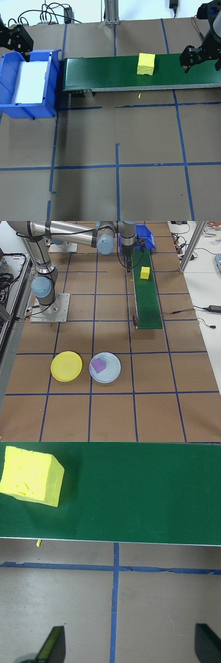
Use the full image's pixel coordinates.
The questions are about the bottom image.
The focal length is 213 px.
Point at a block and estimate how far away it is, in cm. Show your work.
Pixel: (31, 476)
Opposite edges: (2, 470), (61, 481)
Span in the image = √((61 − 2)² + (481 − 470)²) = 60 px
Actual span ≈ 7.8 cm
Distance = focal length × actual span ÷ span in the image = 213 × 7.8 ÷ 60 = 27.7 cm
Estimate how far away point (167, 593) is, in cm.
40.6
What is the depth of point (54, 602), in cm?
41.1
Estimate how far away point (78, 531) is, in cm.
32.7
